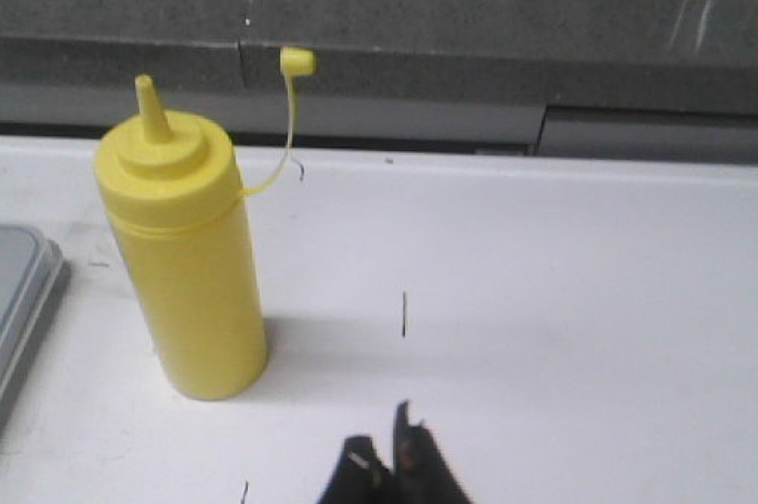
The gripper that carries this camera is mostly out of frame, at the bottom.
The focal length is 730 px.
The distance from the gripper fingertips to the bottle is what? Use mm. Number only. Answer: 237
